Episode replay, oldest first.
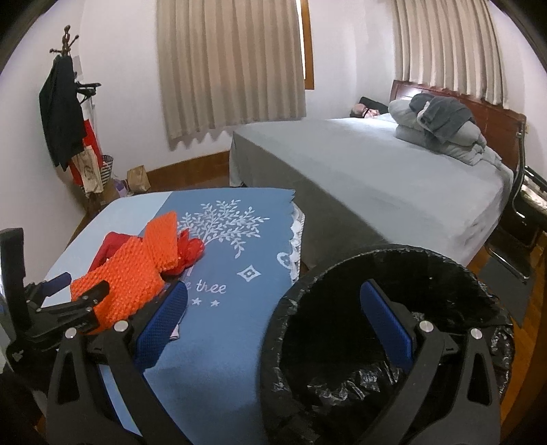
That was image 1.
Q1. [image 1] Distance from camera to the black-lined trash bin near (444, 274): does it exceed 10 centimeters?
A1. yes

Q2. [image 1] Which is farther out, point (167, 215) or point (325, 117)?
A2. Point (325, 117), I'd say.

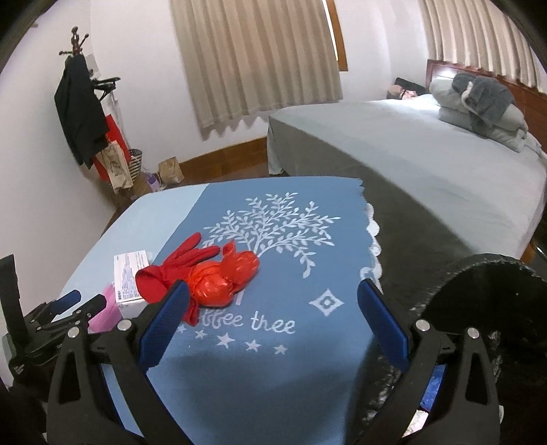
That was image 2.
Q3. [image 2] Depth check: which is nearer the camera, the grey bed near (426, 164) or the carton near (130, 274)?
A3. The carton is nearer the lens.

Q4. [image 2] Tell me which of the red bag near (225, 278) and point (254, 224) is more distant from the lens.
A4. Point (254, 224) is farther.

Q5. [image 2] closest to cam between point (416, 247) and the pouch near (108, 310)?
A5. The pouch near (108, 310) is closer to the camera.

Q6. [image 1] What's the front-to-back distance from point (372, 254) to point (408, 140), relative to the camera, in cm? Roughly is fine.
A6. By about 92 centimeters.

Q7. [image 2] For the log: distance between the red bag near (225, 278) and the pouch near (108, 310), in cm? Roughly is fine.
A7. About 18 centimeters apart.

